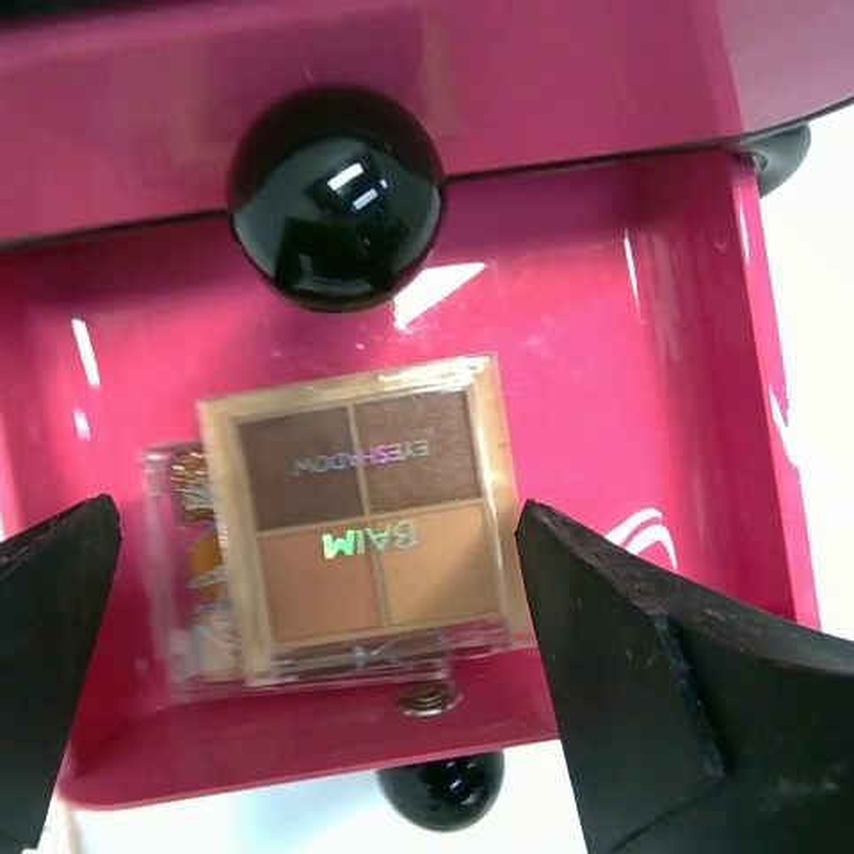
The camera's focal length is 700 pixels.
[request] Does the square peach eyeshadow palette at [363, 488] stretch wider than 10 cm?
1. Yes 2. No
[reply] 2.
[request] what depth is the square peach eyeshadow palette at [363, 488] at
1. 31.6 cm 2. 8.4 cm 3. 61.3 cm 4. 16.3 cm
[reply] 4.
